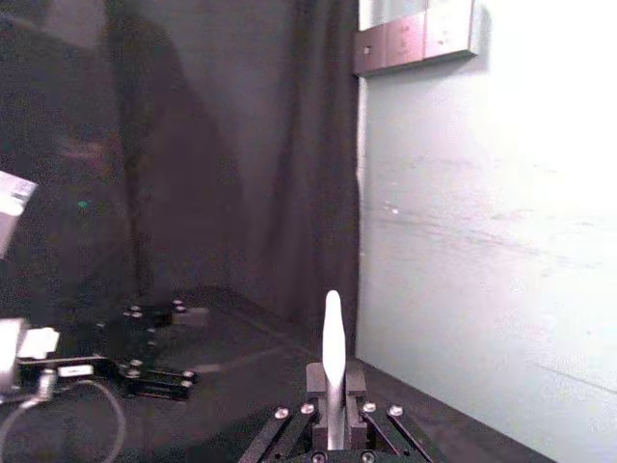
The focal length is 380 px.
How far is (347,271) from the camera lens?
891 mm

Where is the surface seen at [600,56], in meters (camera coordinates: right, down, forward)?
(0.424, -0.255, 0.546)

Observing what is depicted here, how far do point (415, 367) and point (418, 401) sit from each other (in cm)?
41.3

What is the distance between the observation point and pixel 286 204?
87.2cm

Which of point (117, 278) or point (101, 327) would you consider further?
point (117, 278)

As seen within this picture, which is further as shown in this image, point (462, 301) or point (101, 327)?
point (462, 301)

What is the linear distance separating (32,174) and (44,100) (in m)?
0.129

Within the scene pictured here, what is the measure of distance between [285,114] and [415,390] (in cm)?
60.8

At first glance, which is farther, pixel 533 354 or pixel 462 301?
pixel 462 301

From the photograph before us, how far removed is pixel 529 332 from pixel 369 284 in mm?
357

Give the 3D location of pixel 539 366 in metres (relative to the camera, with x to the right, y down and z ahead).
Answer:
(0.396, 0.229, 0.644)

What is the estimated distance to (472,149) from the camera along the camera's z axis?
697 millimetres

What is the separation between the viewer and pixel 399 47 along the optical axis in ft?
2.450

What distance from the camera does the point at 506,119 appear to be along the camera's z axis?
0.648 meters

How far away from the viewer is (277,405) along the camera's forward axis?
439 millimetres

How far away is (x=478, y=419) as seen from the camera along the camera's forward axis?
73.4 centimetres

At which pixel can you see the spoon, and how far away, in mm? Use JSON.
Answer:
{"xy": [333, 352], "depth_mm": 150}

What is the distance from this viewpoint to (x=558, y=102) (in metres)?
0.589
